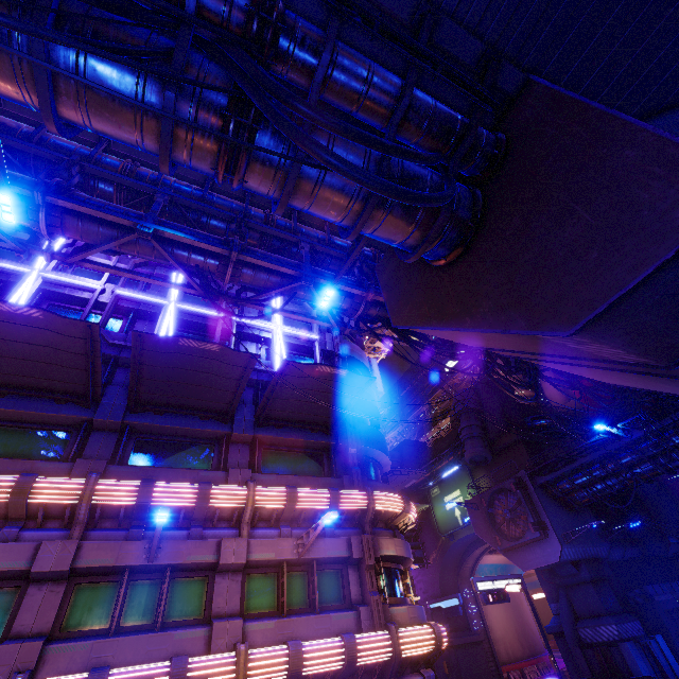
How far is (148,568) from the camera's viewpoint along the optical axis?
10.6 meters

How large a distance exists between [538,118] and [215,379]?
12.3 m

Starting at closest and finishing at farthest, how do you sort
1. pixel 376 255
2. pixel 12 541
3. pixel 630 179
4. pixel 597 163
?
pixel 630 179, pixel 597 163, pixel 12 541, pixel 376 255

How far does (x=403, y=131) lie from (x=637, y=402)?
25.4 m

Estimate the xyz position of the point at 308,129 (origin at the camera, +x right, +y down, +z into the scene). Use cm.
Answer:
(-51, -342, 555)

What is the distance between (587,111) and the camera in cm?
546

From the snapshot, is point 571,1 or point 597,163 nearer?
point 597,163

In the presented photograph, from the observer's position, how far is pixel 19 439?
11.8 metres

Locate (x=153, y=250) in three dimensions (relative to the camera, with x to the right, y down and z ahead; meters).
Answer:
(-5.78, -2.75, 10.53)

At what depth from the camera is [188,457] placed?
13758 millimetres

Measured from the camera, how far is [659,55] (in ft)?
23.3

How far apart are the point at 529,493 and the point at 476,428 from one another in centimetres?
1009

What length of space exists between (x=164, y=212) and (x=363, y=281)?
7.64 meters

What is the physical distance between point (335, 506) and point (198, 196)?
13.1 metres

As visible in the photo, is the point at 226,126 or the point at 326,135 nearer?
the point at 226,126

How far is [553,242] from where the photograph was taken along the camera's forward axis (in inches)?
217

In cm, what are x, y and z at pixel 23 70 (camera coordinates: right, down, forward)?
(-422, -360, 454)

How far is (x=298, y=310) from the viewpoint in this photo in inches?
861

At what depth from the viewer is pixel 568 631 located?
82.5ft

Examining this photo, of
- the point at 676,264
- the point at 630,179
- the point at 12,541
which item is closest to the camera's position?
the point at 676,264

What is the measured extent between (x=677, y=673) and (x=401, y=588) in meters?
21.9

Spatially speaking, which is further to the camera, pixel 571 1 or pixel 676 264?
pixel 571 1

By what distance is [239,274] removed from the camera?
37.6 feet
